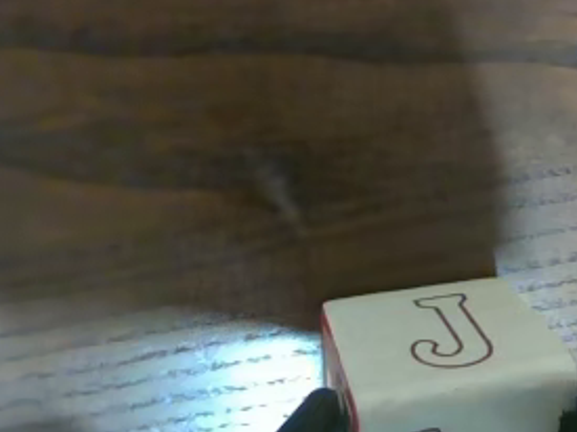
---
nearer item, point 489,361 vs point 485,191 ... point 489,361
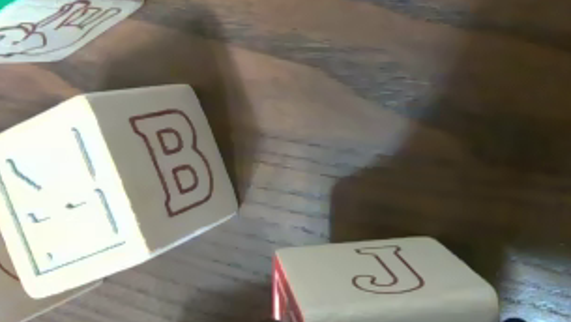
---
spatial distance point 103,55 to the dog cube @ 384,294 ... 3 inches
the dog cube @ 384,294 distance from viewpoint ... 3 inches
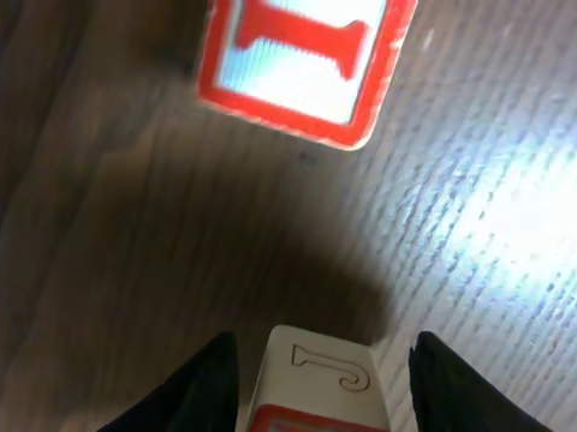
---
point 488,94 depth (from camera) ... 3 inches
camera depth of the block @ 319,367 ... 4 inches
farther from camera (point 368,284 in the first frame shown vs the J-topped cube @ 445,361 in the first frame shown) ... point 368,284 in the first frame shown
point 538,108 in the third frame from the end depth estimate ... 4 inches
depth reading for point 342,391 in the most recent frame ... 3 inches
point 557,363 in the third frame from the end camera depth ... 3 inches
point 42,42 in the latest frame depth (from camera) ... 4 inches
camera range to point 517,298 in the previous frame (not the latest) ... 4 inches
